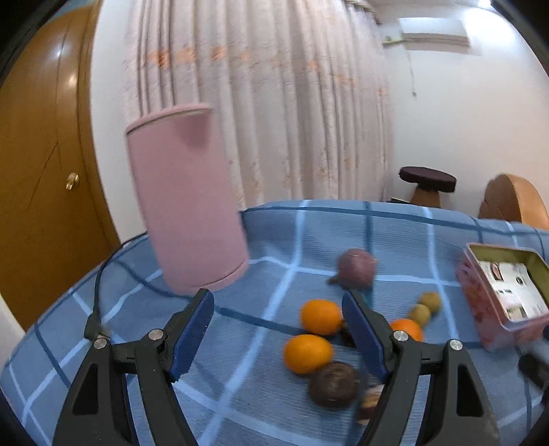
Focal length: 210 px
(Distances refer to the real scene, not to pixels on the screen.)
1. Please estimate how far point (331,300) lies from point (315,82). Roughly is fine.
approx 129 centimetres
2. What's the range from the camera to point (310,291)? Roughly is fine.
25 centimetres or so.
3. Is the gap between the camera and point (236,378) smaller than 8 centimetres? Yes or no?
No
